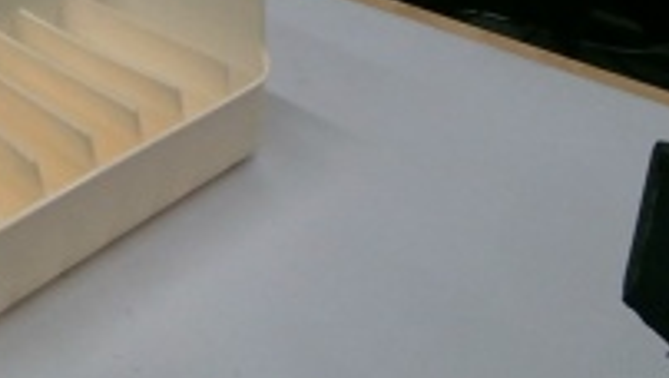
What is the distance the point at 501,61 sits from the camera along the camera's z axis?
483 mm

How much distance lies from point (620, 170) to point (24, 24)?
1.051ft

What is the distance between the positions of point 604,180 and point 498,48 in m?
0.143

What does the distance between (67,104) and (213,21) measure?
9.0cm

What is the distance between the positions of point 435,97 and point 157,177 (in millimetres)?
197

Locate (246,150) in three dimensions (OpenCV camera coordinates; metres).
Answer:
(-0.045, -0.019, 0.361)

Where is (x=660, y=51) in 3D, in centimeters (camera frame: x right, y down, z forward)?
(78.2, -33.9, 185.7)

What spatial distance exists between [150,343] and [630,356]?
0.608 ft

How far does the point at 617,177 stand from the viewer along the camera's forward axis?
393 mm

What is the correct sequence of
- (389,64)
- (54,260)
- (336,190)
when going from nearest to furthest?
(54,260) → (336,190) → (389,64)

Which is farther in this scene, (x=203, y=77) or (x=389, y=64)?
(x=389, y=64)

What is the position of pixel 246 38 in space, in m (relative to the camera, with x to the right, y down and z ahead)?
(-0.044, -0.075, 0.352)

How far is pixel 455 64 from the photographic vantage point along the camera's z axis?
476 mm

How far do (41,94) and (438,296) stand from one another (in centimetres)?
20.0

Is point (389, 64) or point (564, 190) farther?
point (389, 64)

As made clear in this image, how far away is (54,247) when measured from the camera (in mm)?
276

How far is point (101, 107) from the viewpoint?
299mm

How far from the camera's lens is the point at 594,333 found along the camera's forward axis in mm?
308

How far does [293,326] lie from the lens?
0.292 metres

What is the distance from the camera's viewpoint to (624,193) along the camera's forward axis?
382mm

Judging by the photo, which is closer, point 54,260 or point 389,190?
point 54,260

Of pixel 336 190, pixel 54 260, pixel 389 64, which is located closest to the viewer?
pixel 54 260

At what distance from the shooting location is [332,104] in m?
0.425
